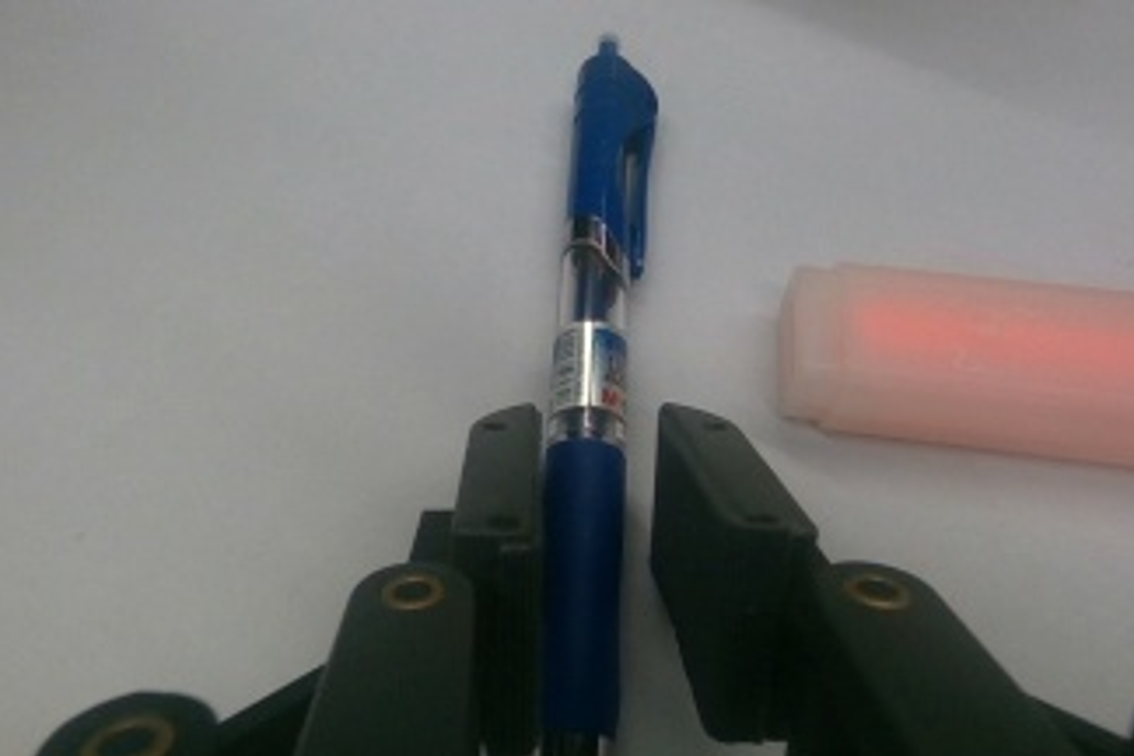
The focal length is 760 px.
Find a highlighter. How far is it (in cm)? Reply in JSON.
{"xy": [1013, 365], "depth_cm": 10.8}
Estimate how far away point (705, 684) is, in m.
0.077
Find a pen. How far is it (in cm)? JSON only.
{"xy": [603, 201], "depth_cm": 12.1}
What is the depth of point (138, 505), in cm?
11.3
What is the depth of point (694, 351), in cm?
12.6
